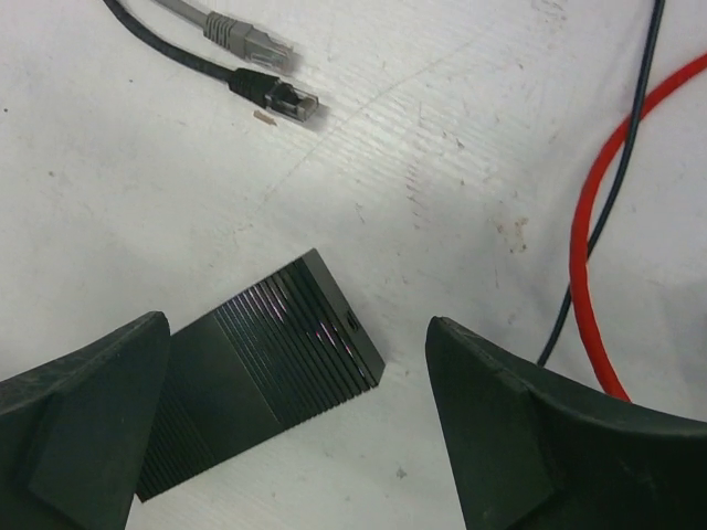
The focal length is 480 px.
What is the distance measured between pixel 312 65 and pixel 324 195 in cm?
6.0

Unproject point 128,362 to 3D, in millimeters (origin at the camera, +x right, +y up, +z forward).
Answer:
(-53, -23, 108)

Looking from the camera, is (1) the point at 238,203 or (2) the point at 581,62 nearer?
(2) the point at 581,62

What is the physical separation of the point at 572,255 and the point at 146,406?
15.0 centimetres

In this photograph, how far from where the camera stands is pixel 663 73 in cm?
20.1

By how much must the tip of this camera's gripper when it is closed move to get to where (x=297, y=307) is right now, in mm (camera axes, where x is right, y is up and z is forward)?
(-7, 0, 59)

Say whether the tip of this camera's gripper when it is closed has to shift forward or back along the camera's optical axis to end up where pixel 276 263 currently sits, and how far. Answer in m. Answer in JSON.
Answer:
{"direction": "forward", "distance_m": 0.084}

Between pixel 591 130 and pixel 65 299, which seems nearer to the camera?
pixel 591 130

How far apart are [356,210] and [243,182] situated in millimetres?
57

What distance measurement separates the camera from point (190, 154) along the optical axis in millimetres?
231

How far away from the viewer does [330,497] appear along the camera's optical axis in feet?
0.808

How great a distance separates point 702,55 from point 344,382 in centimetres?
19.0

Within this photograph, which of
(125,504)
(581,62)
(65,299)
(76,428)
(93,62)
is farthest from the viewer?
(65,299)

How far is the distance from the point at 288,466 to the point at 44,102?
9.12 inches

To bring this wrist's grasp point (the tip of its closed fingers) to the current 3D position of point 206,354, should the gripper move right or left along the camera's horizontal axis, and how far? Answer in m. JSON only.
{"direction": "left", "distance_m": 0.050}

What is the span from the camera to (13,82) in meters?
0.238

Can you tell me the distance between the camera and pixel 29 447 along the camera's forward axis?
0.068 m

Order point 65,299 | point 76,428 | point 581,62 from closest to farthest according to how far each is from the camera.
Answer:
point 76,428, point 581,62, point 65,299

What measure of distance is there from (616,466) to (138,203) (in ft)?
0.767

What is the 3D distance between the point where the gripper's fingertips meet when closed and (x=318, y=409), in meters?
0.078

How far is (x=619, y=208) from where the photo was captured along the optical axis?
0.690 ft

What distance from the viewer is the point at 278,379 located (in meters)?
0.213

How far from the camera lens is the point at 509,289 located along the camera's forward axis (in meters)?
0.221

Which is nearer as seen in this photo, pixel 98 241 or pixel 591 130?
pixel 591 130

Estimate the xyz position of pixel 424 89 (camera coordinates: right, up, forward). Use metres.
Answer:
(0.031, 0.077, 0.213)

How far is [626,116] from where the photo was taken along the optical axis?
0.205m

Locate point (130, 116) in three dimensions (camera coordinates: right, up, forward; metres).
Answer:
(-0.113, 0.075, 0.232)
